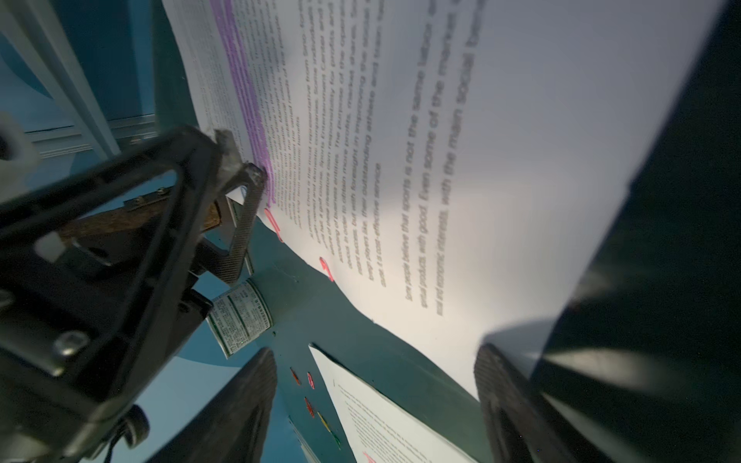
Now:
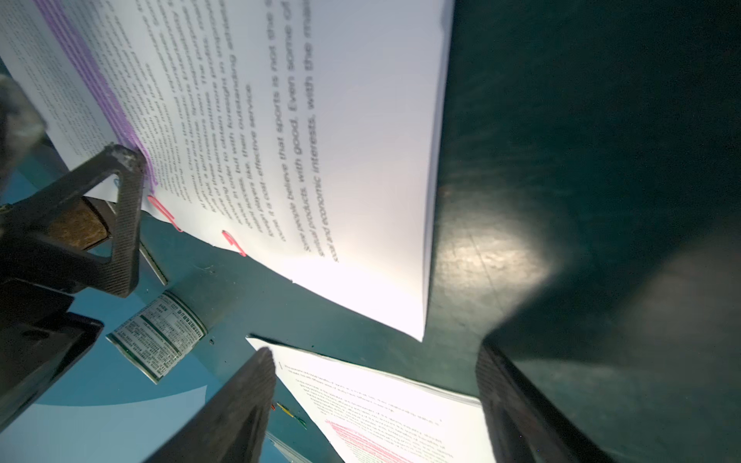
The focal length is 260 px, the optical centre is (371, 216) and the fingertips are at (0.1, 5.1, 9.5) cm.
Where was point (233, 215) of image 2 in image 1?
[337, 253]
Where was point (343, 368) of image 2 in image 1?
[397, 413]
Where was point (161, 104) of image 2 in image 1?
[296, 147]
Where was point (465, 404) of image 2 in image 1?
out of view
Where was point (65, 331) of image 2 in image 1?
[192, 306]
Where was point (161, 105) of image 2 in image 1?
[297, 148]
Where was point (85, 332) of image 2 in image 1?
[202, 308]
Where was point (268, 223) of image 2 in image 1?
[371, 270]
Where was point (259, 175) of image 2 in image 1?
[376, 234]
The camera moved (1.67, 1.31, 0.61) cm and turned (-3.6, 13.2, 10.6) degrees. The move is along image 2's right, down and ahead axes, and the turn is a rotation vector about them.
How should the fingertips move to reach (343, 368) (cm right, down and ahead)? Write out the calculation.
In image 1: (397, 413)
Lens distortion: small, but non-square pixels can throw off triangulation
Estimated depth: about 16.4 cm
Right of the camera: about -1.7 cm
Down from the camera: about 9.0 cm
From the fingertips = (right, down, depth) - fingertips = (-1.7, 9.0, 16.4) - (0.1, 5.1, 9.5) = (-1.8, 3.9, 6.9) cm
Would closing now pinch that exact spot? no
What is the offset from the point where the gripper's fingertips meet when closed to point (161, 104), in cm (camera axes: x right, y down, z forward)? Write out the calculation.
In image 1: (296, 147)
Lens distortion: small
With the camera's turn undone = (296, 147) rotated by (3.6, -13.2, -10.6) degrees = (208, 144)
Parallax in x = 208 - 161 = 47 px
Pixels from centre = 208 - 371 = -163 px
Depth = (focal length * move right - pixels from centre * move ahead) / parallax = (260 * 1.67 - (-163) * 0.61) / 47 = (434.2 - (-99.43)) / 47 = 533.63 / 47 = 11.4 cm
Right of the camera: about -9.3 cm
Down from the camera: about -4.5 cm
From the fingertips = (right, down, depth) - fingertips = (-9.3, -4.5, 11.4) - (0.1, 5.1, 9.5) = (-9.4, -9.6, 1.9) cm
Would closing now pinch that exact spot? no
